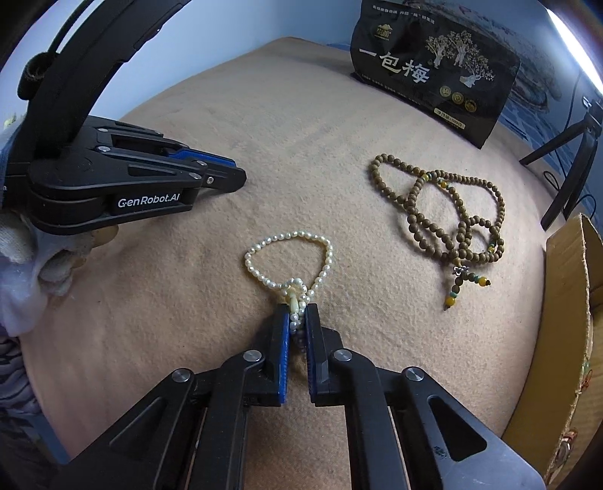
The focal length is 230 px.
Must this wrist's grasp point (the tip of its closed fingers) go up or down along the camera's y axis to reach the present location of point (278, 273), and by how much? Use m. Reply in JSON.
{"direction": "up", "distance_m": 0.023}

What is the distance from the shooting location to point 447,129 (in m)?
0.222

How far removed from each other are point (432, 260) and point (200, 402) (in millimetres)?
152

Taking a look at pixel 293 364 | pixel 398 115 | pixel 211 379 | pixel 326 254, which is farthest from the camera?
pixel 398 115

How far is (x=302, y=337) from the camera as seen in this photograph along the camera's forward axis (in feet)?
0.369

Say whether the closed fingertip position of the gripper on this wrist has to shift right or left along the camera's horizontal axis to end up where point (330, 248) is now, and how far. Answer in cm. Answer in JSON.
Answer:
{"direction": "right", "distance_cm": 2.0}

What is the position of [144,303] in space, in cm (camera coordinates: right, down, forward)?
(-10.3, 3.6, 12.9)

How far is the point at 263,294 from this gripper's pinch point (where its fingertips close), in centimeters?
2.3

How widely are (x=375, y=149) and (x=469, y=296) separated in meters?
0.149

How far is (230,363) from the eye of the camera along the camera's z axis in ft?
0.240

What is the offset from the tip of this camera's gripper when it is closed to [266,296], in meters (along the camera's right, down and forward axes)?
(-0.019, -0.010, 0.002)

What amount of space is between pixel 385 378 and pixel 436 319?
0.239 feet

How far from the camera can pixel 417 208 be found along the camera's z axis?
158mm

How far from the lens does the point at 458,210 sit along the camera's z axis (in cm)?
15.8

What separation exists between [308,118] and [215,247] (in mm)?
166

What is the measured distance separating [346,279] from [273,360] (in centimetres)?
7.2

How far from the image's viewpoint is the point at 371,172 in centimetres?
17.6

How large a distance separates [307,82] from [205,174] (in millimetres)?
244

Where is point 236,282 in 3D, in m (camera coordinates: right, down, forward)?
(-0.036, 0.019, 0.135)

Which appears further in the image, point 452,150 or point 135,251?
point 452,150

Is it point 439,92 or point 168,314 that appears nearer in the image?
point 168,314

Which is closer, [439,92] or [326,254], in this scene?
[326,254]

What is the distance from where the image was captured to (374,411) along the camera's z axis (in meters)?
0.051

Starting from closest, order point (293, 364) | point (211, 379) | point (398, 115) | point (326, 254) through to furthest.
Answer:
point (211, 379), point (293, 364), point (326, 254), point (398, 115)

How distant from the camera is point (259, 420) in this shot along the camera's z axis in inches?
3.87

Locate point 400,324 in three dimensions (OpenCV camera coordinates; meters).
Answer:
(0.059, 0.043, 0.119)

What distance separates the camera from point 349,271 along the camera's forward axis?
0.446ft
